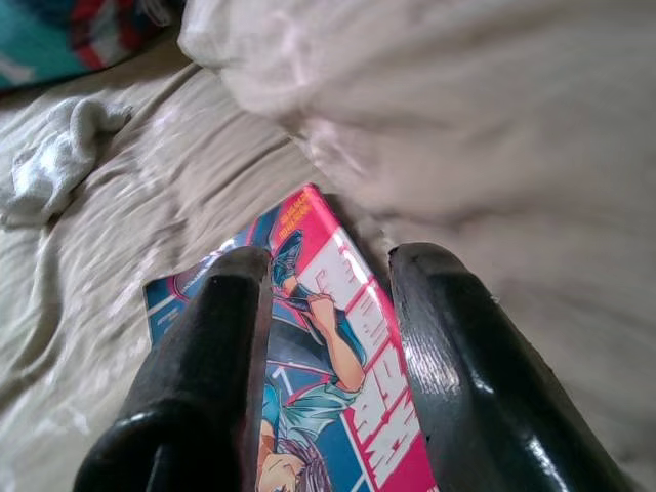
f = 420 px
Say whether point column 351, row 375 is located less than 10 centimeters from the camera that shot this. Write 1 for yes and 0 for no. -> 0
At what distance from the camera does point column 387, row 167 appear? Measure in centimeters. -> 20.1 centimeters
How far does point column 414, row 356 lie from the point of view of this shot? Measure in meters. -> 0.085 meters
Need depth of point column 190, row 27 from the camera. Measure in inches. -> 16.5 inches
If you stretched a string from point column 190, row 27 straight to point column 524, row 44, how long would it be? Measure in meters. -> 0.376 meters
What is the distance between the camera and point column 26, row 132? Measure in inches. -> 23.0 inches
